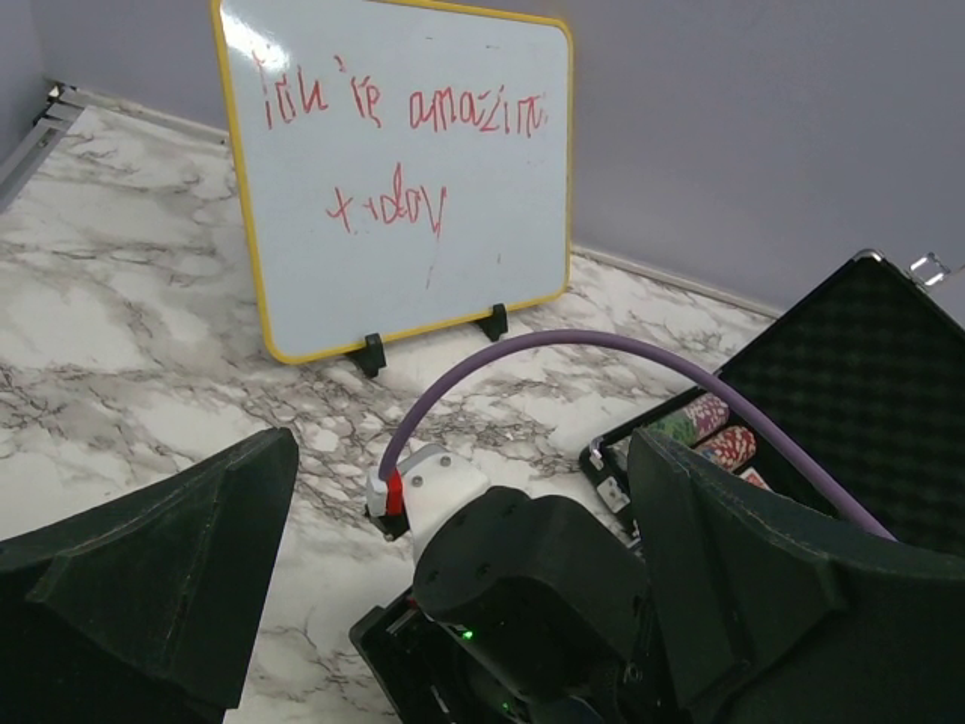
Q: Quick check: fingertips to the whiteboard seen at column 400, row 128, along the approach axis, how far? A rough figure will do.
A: ~39 cm
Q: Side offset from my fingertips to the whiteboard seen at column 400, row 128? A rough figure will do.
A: 7 cm left
